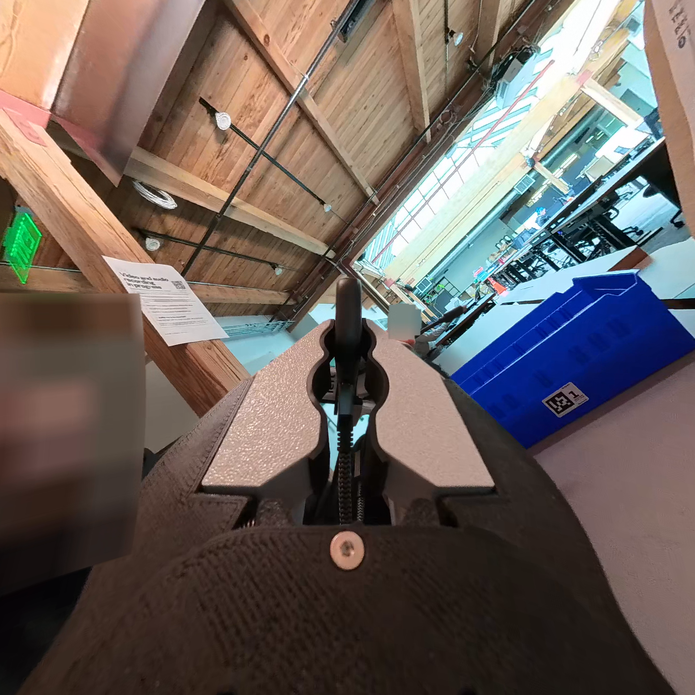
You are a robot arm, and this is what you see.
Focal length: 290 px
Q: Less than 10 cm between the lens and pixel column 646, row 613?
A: No.
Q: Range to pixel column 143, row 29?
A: Roughly 115.3 cm.
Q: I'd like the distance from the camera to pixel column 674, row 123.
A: Roughly 23.7 cm.
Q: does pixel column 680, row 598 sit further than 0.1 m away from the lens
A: Yes.
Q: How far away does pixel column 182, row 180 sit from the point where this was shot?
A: Roughly 242.9 cm.
